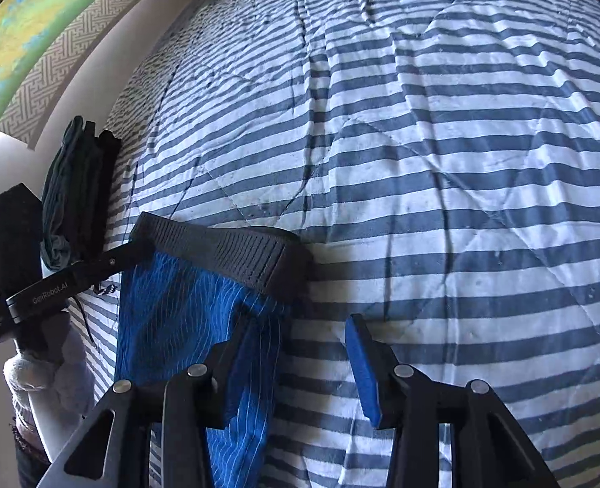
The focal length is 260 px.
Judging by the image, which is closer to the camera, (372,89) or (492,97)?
(492,97)

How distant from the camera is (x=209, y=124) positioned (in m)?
0.234

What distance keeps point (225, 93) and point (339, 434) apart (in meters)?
0.310

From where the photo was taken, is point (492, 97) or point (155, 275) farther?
point (155, 275)

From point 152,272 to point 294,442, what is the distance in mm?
174

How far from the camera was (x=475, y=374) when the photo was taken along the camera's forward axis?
9.0 centimetres

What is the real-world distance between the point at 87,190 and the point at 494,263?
0.496 m

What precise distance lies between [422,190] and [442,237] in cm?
2.7

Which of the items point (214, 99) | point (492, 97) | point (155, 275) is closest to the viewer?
point (492, 97)

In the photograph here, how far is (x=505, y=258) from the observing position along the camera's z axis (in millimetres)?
95

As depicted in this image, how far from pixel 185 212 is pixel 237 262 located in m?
0.113

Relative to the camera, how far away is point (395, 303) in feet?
0.390

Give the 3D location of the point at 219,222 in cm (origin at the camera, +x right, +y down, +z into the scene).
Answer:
(-6.2, -1.7, 19.2)

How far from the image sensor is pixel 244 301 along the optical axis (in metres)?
0.135

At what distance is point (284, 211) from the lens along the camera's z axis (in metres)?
0.163

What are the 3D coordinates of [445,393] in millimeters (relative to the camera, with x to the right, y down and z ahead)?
(48, 48, 65)

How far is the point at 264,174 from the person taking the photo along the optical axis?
17.9cm

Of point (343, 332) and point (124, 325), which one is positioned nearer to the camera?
point (343, 332)

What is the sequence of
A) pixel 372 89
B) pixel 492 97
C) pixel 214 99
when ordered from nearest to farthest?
pixel 492 97
pixel 372 89
pixel 214 99

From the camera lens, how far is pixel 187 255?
17.7 centimetres

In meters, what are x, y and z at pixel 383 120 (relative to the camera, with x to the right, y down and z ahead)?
(0.051, -0.077, 0.142)

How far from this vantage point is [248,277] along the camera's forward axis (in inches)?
5.16

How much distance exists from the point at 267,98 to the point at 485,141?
172 mm
